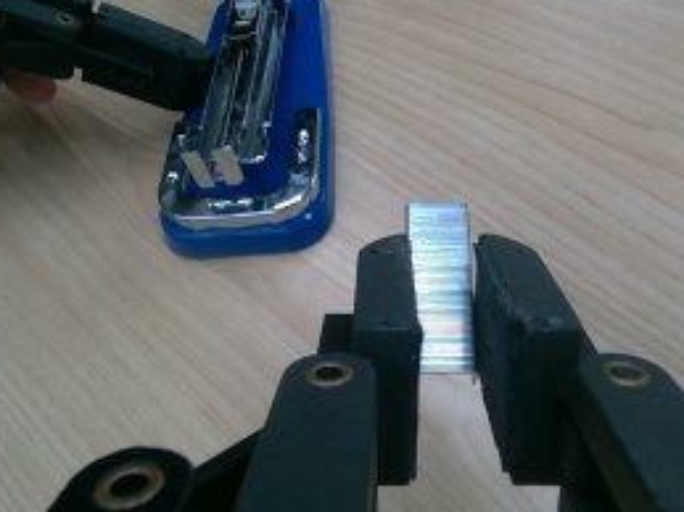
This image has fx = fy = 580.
Q: What's the depth of the stapler at <252, 138> in this frame?
(A) 7 inches
(B) 5 inches
A: (A) 7 inches
Q: What's the depth of point <165, 270> in this frame?
(A) 8 inches
(B) 13 inches
A: (A) 8 inches
Q: What's the depth of point <225, 315> in this frame?
(A) 13 inches
(B) 4 inches
(C) 7 inches
A: (C) 7 inches
Q: What's the depth of point <408, 183> in this frame?
(A) 14 inches
(B) 8 inches
A: (B) 8 inches
Q: What's the depth of point <566, 93> in this frame?
(A) 8 inches
(B) 4 inches
(C) 1 inch
(D) 2 inches
A: (A) 8 inches
